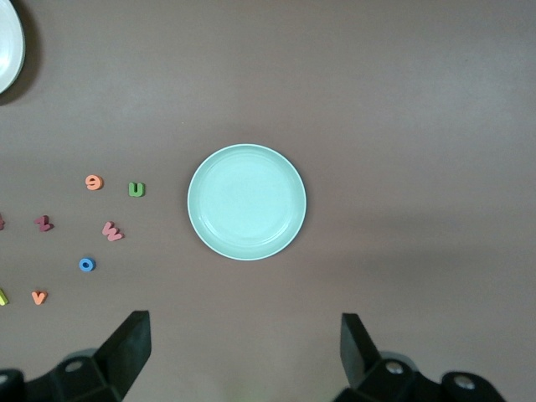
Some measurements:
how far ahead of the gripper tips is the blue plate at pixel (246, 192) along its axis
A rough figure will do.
16 in.
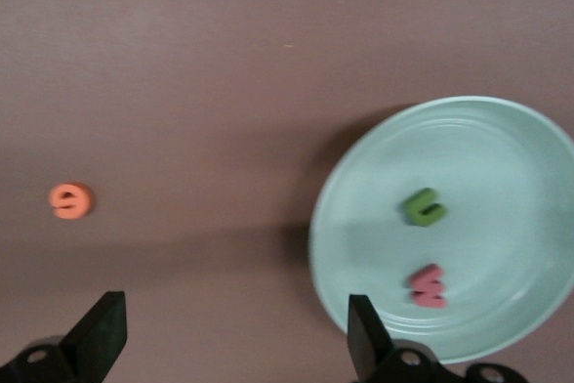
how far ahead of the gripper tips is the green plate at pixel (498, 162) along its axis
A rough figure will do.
4 in.
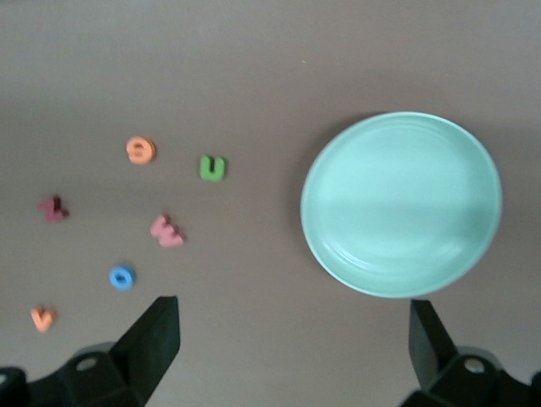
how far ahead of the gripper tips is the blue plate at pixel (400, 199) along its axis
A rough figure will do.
10 in.
